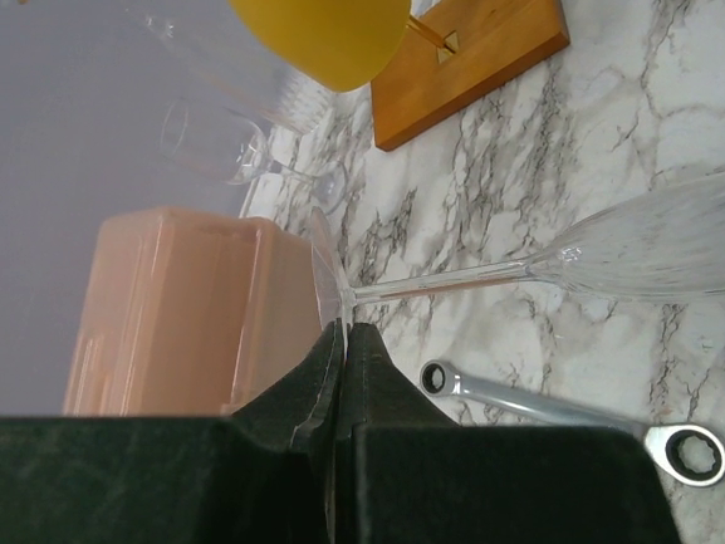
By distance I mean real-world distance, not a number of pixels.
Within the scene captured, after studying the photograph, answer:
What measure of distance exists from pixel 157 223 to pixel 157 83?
0.313 m

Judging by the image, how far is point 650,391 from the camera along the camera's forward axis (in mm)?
310

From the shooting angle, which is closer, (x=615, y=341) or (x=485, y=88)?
(x=615, y=341)

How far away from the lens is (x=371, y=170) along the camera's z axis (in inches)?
21.93

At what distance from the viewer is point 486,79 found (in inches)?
17.02

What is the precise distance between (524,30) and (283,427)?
433mm

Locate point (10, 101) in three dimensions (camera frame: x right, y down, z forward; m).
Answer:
(-0.400, -0.195, 0.565)

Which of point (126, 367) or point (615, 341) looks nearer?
point (615, 341)

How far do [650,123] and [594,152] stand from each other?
41mm

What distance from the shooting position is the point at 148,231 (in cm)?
43.8

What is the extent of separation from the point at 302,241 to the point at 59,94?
1.167ft

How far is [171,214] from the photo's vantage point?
43.0 centimetres

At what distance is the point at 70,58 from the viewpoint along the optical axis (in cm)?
58.4

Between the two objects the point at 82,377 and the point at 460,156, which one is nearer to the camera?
the point at 460,156

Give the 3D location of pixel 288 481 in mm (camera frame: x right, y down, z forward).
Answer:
(-7, 20, 48)

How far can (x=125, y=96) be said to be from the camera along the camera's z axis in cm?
63.1

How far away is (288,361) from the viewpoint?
49.5cm

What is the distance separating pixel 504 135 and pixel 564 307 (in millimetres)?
164

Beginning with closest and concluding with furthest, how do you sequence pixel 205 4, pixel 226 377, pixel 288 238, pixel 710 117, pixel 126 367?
pixel 710 117 < pixel 126 367 < pixel 226 377 < pixel 288 238 < pixel 205 4

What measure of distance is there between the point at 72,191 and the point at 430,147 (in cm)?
46.1

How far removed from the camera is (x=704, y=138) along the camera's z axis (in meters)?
0.313

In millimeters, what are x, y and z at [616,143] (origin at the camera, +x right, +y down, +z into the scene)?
(187, -95, 356)

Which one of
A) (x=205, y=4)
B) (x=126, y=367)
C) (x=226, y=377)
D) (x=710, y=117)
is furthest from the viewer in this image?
(x=205, y=4)
